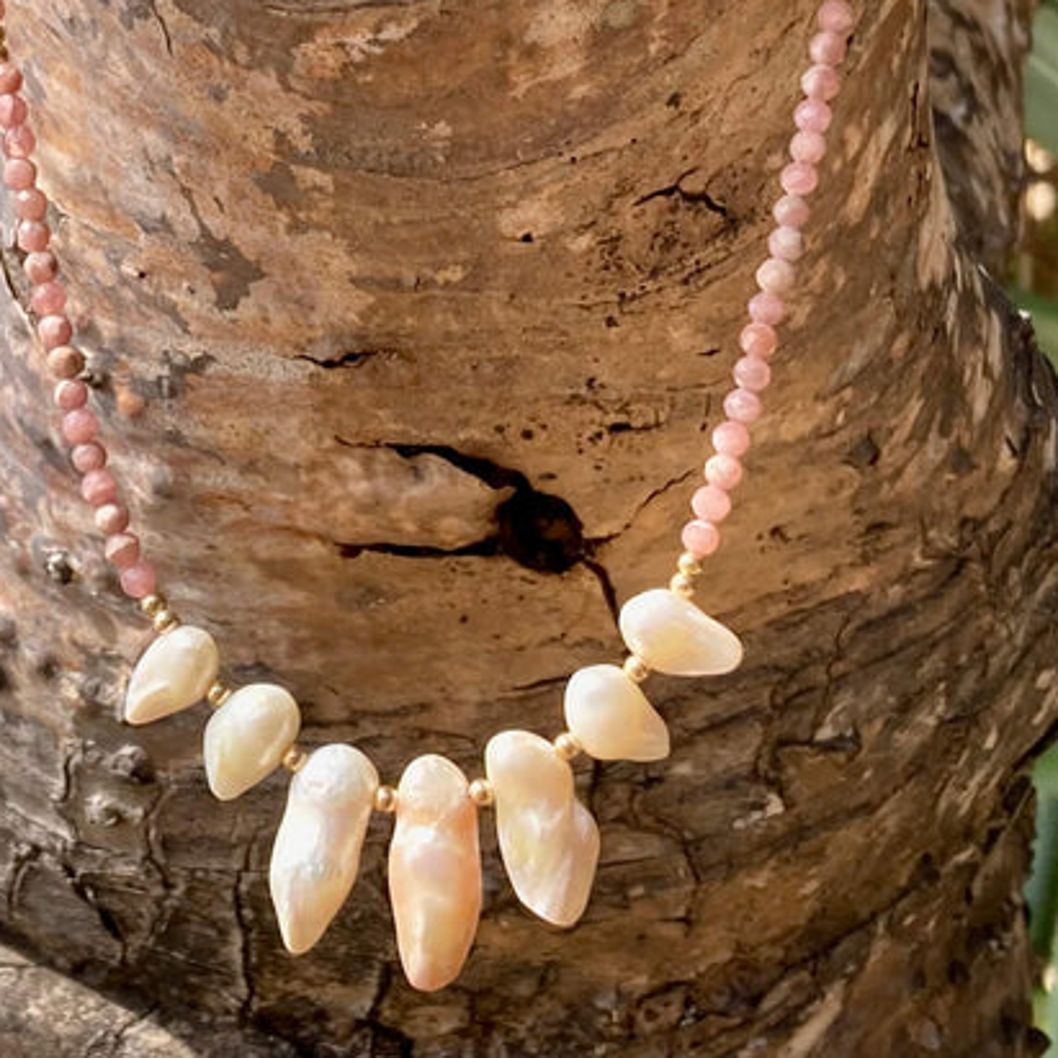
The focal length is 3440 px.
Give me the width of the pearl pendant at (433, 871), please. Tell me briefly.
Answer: I'd estimate 1.0 centimeters.
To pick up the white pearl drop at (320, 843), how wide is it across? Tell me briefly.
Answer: That'd be about 0.9 centimeters.
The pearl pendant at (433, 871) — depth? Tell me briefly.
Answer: Close to 36.8 centimeters.
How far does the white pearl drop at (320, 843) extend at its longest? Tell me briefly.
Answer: It's 2.3 centimeters long.
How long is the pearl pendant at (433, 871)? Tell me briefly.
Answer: Looks like 2.5 centimeters.
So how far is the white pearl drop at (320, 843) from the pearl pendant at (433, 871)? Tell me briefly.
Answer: Best guess: 1.3 centimeters.
